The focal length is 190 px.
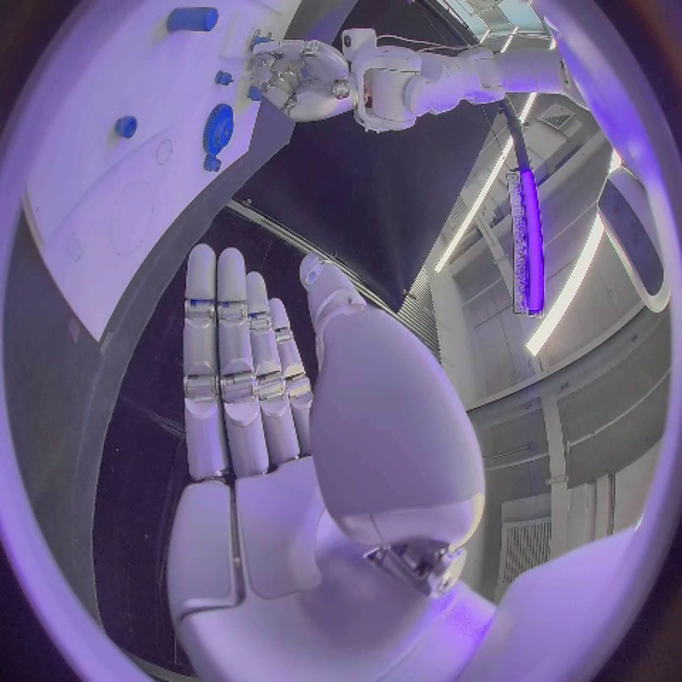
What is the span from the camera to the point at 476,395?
6.225 ft

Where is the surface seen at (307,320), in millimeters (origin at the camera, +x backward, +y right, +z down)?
(-875, -121, -74)

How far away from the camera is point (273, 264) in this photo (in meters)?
0.83

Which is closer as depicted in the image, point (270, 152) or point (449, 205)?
point (270, 152)

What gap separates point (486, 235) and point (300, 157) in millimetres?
2623

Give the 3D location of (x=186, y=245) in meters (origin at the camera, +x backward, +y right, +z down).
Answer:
(-0.254, -0.250, -0.130)

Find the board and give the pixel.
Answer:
(85, 186)

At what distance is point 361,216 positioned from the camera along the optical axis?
1.06m

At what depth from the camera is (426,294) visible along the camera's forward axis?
184.9cm

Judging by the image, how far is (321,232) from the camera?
1.06 meters

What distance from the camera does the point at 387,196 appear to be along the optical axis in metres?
1.02

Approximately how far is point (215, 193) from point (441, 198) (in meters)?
1.36

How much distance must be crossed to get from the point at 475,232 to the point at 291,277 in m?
3.43

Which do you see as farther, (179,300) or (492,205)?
(492,205)

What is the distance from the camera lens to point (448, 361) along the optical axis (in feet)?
5.55

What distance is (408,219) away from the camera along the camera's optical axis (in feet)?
3.65

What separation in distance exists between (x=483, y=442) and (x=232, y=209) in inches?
115.13
